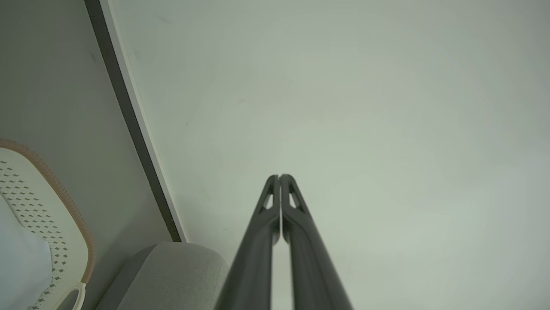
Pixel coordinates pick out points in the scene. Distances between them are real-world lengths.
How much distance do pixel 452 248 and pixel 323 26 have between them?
3.449ft

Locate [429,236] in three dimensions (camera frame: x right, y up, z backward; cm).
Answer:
(64.5, -30.0, -86.1)

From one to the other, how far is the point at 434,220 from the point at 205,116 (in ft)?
3.079

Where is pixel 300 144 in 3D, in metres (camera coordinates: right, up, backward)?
(0.079, 0.065, -0.675)

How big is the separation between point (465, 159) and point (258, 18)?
2.511 ft

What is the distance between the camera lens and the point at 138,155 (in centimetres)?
71.9

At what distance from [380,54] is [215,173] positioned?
24.24 inches

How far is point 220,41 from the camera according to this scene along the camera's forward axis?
0.530m

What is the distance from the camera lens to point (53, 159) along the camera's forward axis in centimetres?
44.1

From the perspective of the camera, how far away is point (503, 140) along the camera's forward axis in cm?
61.8

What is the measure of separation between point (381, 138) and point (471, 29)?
336mm

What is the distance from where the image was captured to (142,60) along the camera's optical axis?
0.558m

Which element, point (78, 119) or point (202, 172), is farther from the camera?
point (202, 172)

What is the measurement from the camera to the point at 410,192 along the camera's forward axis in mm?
749

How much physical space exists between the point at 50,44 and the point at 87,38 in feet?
0.360

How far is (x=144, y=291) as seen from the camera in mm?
542

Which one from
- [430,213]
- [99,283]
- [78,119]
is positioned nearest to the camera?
[78,119]

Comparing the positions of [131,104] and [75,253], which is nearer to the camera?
[75,253]

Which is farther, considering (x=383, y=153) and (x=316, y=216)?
(x=316, y=216)

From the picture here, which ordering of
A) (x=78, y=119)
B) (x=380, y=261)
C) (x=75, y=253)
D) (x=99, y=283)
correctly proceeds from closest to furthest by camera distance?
1. (x=75, y=253)
2. (x=78, y=119)
3. (x=99, y=283)
4. (x=380, y=261)

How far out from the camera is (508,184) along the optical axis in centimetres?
70.0

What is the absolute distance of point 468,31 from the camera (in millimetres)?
484

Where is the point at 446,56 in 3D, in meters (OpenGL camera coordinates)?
(0.441, 0.280, -0.518)
